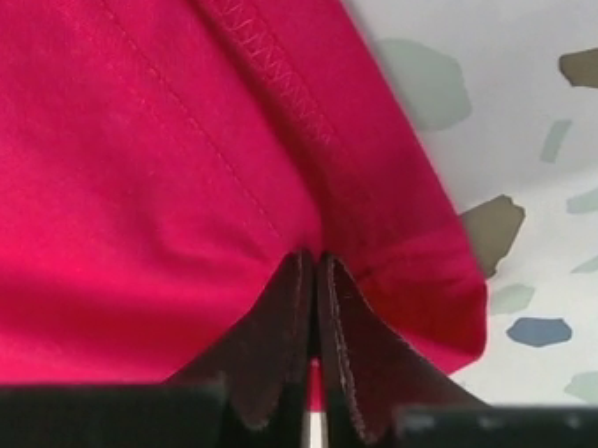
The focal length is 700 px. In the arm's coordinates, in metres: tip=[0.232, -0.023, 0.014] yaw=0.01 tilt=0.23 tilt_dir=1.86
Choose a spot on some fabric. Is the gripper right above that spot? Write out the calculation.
Fabric: pixel (62, 85)
Spot straight below the gripper: (317, 245)
Offset right in the image ≈ -0.048 m
Offset up in the image ≈ 0.040 m
Image right, in the arm's axes = (cos(yaw), sin(yaw)) = (cos(0.01), sin(0.01)) = (1.000, 0.010)
Image up, in the arm's axes = (-sin(yaw), cos(yaw)) = (-0.010, 1.000)
Move = offset right × image right + offset up × image up = -0.048 × (1.000, 0.010) + 0.040 × (-0.010, 1.000) = (-0.048, 0.040) m
New position = tip + move = (0.232, -0.023) + (-0.048, 0.040) = (0.184, 0.017) m
Length of the move = √((-0.048)² + 0.040²) = 0.062 m
Lined up (within 0.02 m)? 0.062 ≥ 0.02, so no
